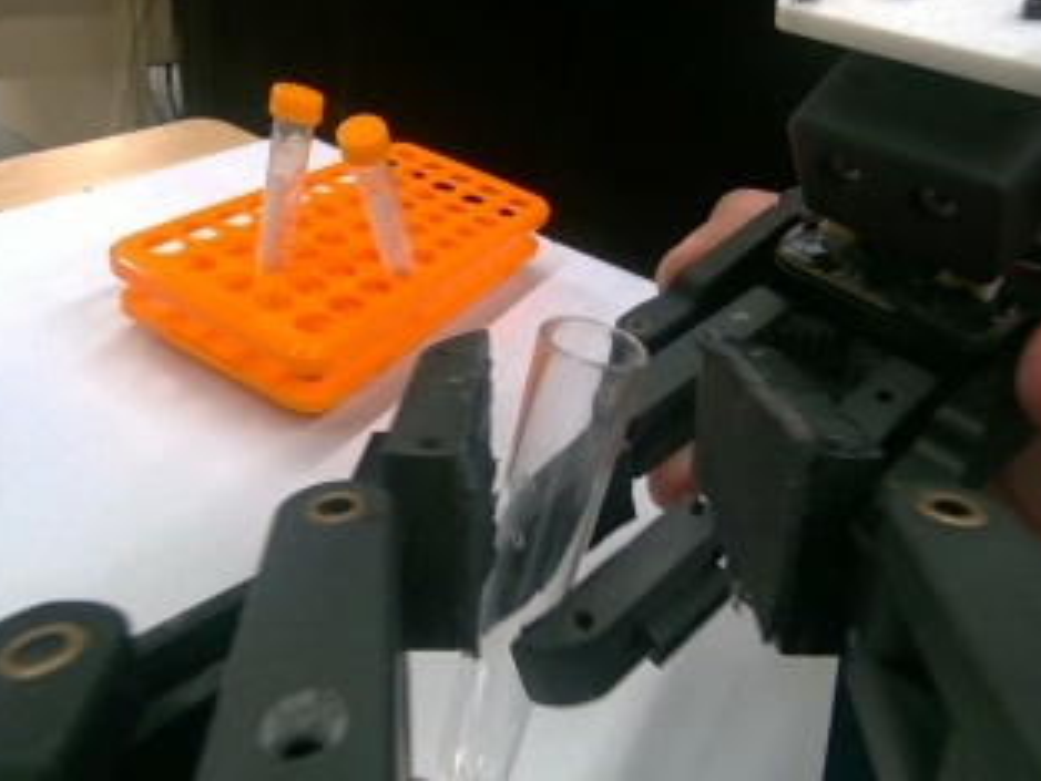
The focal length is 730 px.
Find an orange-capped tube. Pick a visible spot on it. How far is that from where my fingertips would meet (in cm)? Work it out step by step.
Where the fingertips would meet: at (585, 395), depth ≈ 11.2 cm
Orange-capped tube: at (294, 101), depth ≈ 29.8 cm
Ahead = object depth − fingertip depth = 29.8 − 11.2 = 18.6 cm
Right of the fingertips ≈ -10.4 cm
Down from the fingertips ≈ -11.9 cm
Total distance = √(ahead² + right² + down²) = √(18.6² + (-10.4)² + (-11.9)²) = 24.4 cm
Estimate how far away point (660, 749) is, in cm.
24.4
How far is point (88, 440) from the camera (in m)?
0.30
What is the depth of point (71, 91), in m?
1.59
